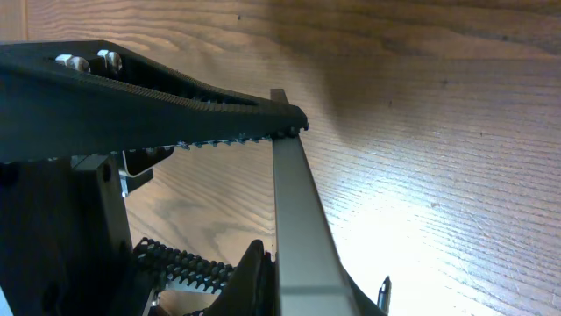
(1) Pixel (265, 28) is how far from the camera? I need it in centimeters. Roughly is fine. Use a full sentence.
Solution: The camera sees pixel (265, 28) at a depth of 27cm.
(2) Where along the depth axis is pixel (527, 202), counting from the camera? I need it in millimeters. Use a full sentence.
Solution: From where the picture was taken, pixel (527, 202) is about 176mm away.
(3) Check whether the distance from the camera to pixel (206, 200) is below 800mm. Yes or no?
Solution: Yes
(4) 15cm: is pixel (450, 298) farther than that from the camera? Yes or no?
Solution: Yes
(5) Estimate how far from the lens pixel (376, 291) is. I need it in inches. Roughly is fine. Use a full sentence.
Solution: Relative to the camera, pixel (376, 291) sits at a depth of 9in.
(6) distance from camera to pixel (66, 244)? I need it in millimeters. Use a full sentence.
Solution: Pixel (66, 244) is at a depth of 108mm.
